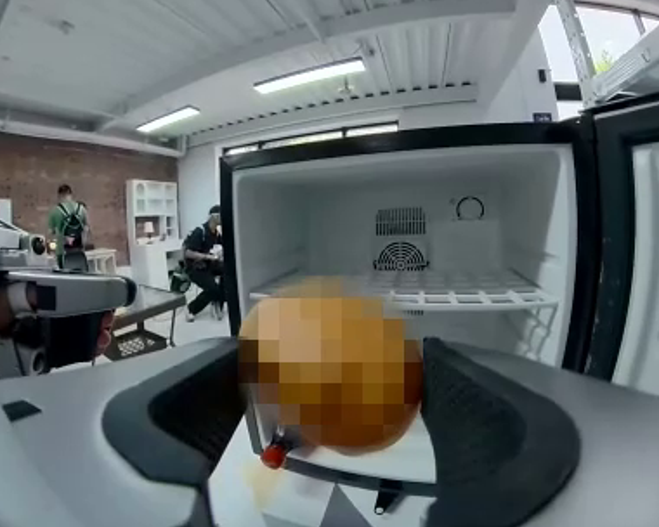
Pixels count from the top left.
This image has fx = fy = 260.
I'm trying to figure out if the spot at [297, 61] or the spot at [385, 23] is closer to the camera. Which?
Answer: the spot at [385, 23]
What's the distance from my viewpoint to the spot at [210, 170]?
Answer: 4.27 metres
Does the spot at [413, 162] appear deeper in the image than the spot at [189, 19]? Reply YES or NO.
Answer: NO
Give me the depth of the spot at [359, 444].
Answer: 0.09 metres
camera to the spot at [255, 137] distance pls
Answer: 4.01 metres
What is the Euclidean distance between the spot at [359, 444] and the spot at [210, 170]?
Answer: 5.00 metres
